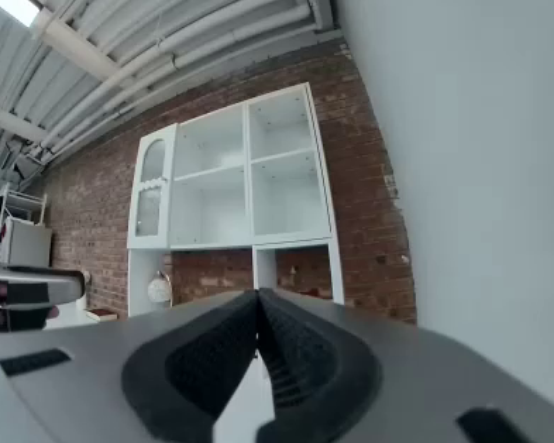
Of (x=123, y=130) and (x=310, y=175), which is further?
(x=123, y=130)

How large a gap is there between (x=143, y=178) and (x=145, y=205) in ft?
0.55

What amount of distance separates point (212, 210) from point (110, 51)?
1.85 metres

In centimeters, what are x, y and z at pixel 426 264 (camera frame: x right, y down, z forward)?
(55.5, 17.4, 72.4)

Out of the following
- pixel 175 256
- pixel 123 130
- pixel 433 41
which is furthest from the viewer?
pixel 123 130

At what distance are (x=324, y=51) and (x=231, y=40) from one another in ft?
2.08

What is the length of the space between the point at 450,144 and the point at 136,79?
2.08 meters

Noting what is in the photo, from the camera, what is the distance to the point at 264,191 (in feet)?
3.07

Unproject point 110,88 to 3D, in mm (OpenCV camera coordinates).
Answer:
(-1381, -1064, 1242)

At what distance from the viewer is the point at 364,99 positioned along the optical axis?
3.398 ft

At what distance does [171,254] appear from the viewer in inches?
50.16

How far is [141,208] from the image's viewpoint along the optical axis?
0.98 m

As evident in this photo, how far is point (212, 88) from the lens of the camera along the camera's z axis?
1414 mm

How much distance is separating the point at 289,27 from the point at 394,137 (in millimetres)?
998

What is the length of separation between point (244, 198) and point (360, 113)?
78.1 centimetres

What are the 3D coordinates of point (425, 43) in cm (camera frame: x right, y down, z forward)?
(40.0, -43.9, 37.7)

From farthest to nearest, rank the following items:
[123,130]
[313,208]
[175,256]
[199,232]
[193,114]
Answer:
1. [123,130]
2. [193,114]
3. [175,256]
4. [199,232]
5. [313,208]

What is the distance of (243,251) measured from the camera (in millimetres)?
1126

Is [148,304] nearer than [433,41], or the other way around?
[433,41]

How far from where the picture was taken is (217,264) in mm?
1162

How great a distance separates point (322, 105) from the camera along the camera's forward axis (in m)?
1.11

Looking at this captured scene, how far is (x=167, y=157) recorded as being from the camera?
3.168ft
